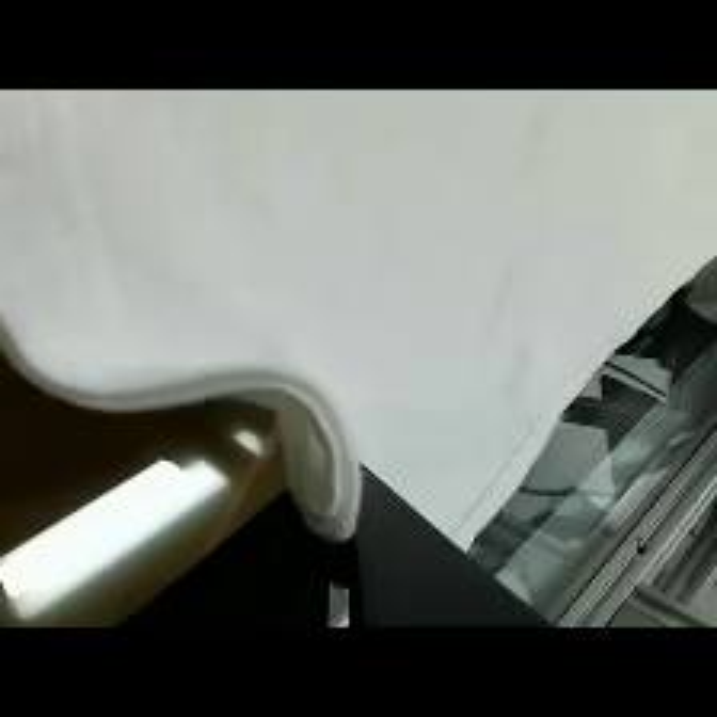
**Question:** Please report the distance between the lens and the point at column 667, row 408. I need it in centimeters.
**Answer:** 42.1 cm from the camera.

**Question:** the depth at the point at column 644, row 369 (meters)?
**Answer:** Estimated at 0.401 m.

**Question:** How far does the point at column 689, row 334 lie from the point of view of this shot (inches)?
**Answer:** 17.0 in or so.

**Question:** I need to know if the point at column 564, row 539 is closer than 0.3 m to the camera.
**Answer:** No.

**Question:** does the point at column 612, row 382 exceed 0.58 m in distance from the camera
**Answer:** No.

